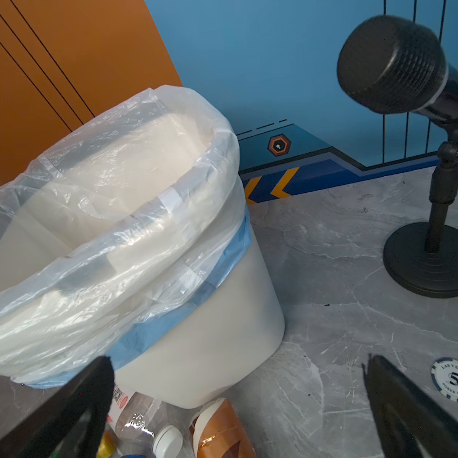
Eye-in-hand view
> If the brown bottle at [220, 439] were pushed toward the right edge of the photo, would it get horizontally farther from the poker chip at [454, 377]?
no
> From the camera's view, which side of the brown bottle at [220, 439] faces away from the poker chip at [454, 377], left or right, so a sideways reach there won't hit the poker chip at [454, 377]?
left
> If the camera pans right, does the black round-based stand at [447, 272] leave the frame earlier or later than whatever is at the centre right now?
later
